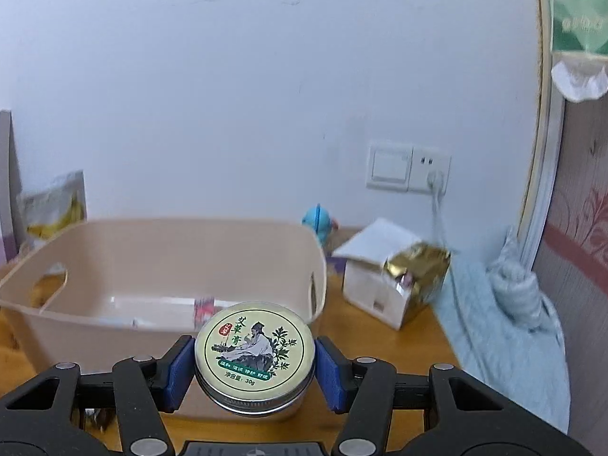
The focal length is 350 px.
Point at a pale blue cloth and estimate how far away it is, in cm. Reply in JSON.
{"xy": [512, 348], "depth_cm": 41.1}
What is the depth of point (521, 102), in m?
0.530
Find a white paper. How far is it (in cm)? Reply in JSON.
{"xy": [383, 239], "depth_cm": 47.7}
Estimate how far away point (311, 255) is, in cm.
36.7
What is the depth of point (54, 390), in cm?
7.9
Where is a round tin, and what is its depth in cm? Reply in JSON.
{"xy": [254, 352], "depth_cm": 12.7}
